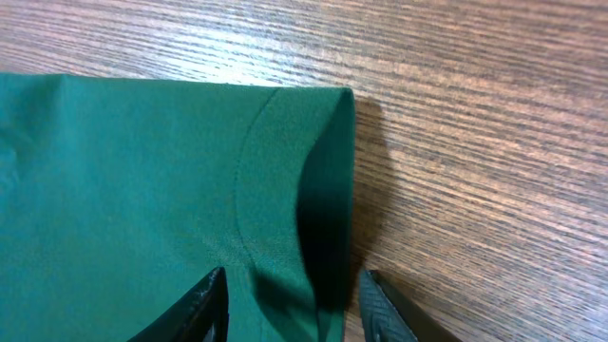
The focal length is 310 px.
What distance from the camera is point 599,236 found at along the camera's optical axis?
0.257ft

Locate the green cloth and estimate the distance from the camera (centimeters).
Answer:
(142,171), 13.1 centimeters

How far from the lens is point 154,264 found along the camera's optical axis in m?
0.127

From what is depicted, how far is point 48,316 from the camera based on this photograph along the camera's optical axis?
147 millimetres

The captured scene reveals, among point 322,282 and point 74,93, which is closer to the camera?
point 322,282

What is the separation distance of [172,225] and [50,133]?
0.296 feet

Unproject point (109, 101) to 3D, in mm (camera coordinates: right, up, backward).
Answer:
(-87, 31, -139)

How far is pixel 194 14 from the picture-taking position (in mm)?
130

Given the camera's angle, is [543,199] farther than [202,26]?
No

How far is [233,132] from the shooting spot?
0.115 metres

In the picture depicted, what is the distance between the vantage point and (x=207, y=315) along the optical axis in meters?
0.072

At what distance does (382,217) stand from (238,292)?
0.060 meters

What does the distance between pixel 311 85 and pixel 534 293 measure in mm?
91

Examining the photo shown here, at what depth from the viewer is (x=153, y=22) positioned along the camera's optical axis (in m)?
0.138

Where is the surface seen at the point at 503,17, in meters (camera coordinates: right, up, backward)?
(0.058, 0.044, -0.088)

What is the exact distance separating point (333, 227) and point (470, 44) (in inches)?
2.75

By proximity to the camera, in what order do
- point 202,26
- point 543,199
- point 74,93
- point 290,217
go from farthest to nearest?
point 74,93 → point 202,26 → point 290,217 → point 543,199

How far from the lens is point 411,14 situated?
3.83 inches
